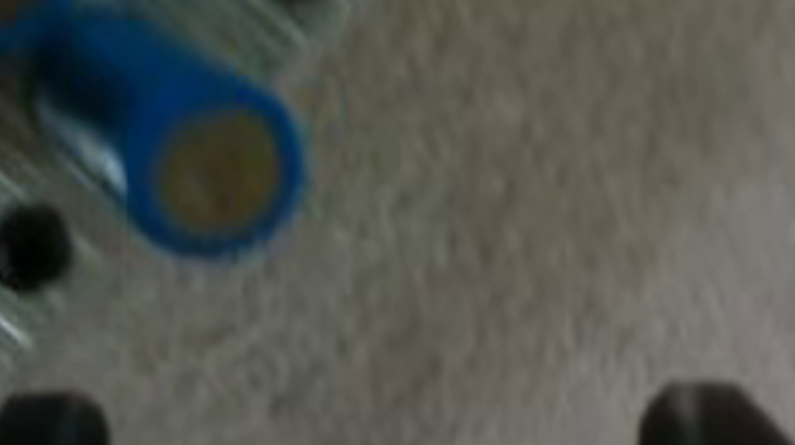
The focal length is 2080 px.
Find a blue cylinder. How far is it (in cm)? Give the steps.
Location: (203, 152)
Edge pixels: (126, 207), (205, 63)
Size in pixels = sqrt((205 - 126)^2 + (207 - 63)^2) = 164 px
True size ≈ 1.6 cm
Distance from the camera = focal length * true size / size in pixels = 2080 * 1.6 / 164 = 20.3 cm
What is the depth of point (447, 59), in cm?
31.4
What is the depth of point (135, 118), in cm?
19.5
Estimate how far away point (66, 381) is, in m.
0.302
